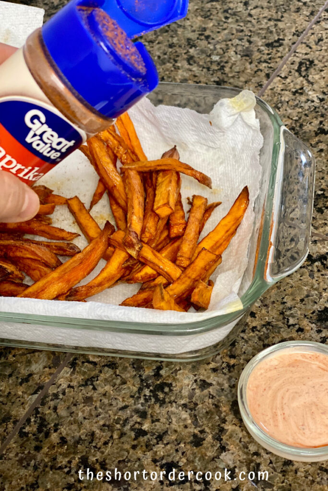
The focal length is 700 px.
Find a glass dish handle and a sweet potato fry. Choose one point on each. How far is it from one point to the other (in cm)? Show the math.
Glass dish handle: pixel (290, 207), depth ~ 63.1 cm
Sweet potato fry: pixel (70, 270), depth ~ 63.1 cm
Gap across the image ~ 20.7 cm
Depth gap = 63.1 - 63.1 = 0.0 cm
Straight-line distance = sqrt(gap across the image**2 + depth gap**2) = sqrt(20.7**2 + 0.0**2) = 20.7 cm
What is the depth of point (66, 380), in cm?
64.6
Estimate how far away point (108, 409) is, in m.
0.63
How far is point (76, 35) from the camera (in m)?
0.49
